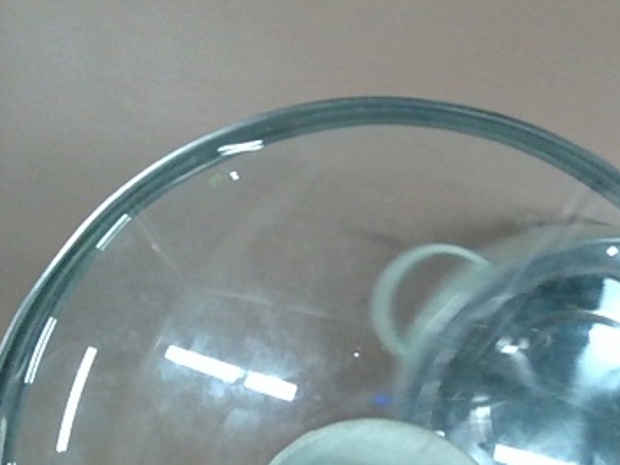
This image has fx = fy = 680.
1. From the camera's point of view, is the surface at (359, 453) or the surface at (339, 81) farther away?
surface at (339, 81)
2. What distance is there between the surface at (339, 81) and the surface at (359, 453) in cm?
37.0
3. What's the range from the camera to the surface at (102, 413) in cm?
23.3
4. Tell me how far into the scene the surface at (257, 172) sits, measured from the camera. (Unit: cm)
44.9
5. Give me the range from the camera to the surface at (294, 193). (Unit: cm)
45.4
6. Give the depth of the surface at (267, 41) relative to the camera. (Unit: cm)
49.8
